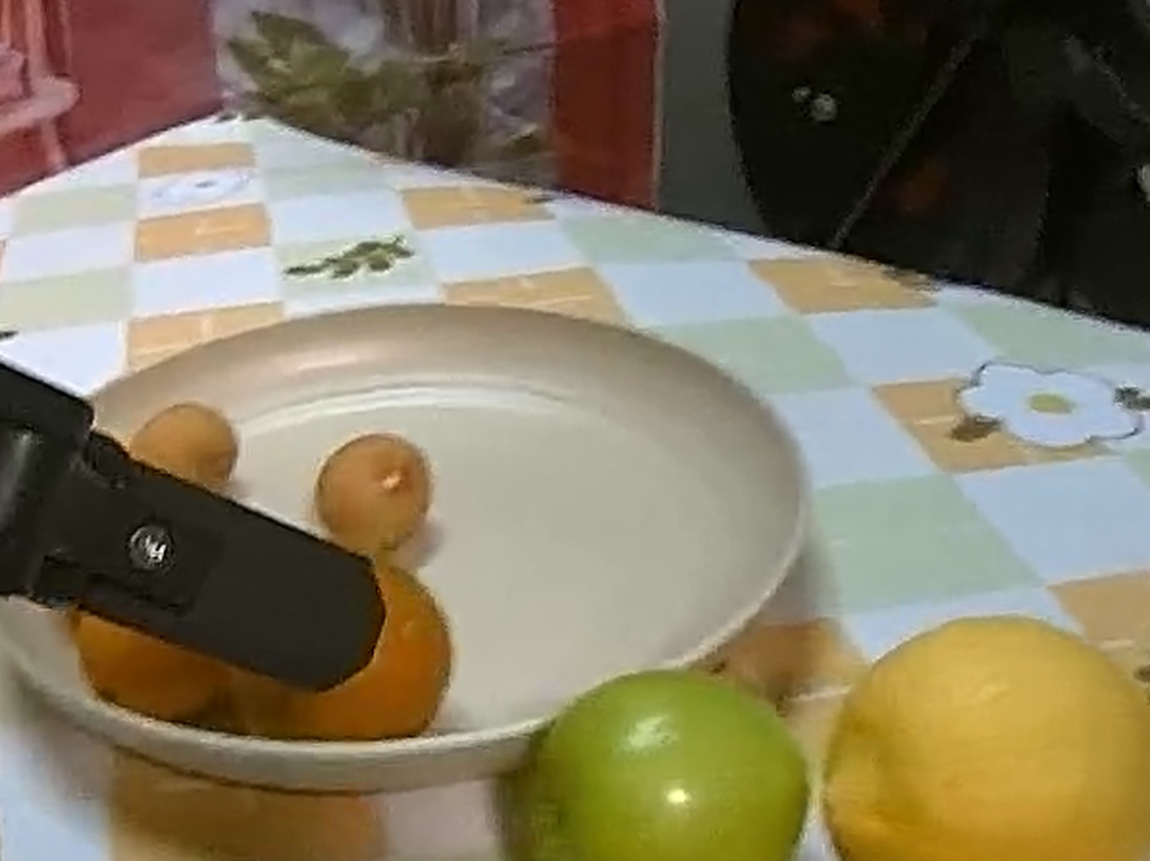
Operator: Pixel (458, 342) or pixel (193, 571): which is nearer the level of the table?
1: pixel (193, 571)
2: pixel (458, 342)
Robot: 2
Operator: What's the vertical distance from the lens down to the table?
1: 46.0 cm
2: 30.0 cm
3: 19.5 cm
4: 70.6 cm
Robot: 3
